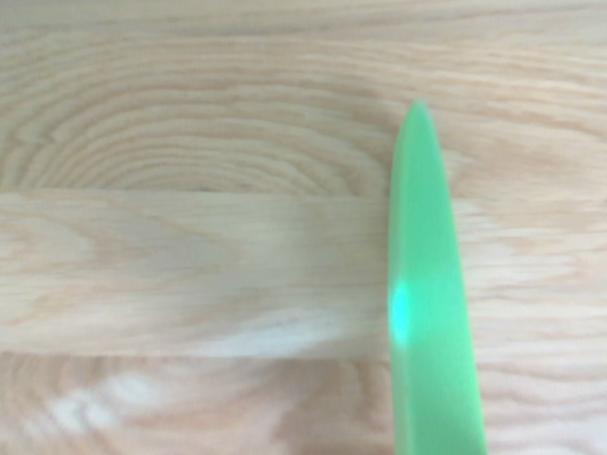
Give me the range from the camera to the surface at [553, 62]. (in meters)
~0.207 meters.
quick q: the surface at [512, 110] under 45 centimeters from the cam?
Yes.
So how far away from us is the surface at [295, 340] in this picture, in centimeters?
~19.8 centimeters.
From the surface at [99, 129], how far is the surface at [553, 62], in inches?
~6.1 inches.
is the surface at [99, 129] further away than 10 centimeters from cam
Yes.
